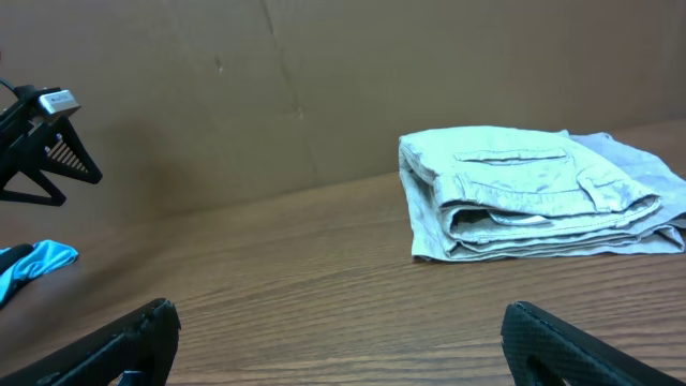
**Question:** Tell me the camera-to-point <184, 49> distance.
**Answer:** about 553 mm

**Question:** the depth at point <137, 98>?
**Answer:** about 591 mm

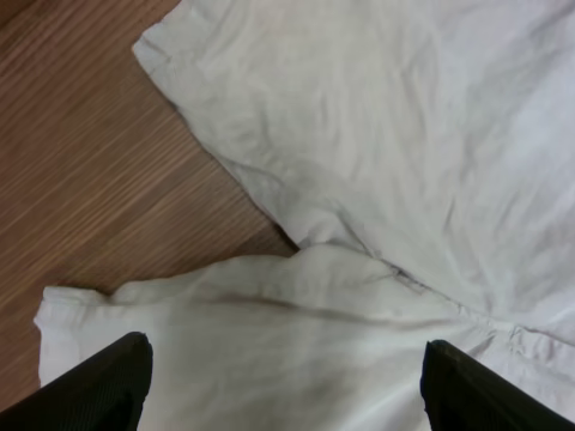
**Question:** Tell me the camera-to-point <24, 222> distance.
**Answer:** about 281 mm

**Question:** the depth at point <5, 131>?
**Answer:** about 282 mm

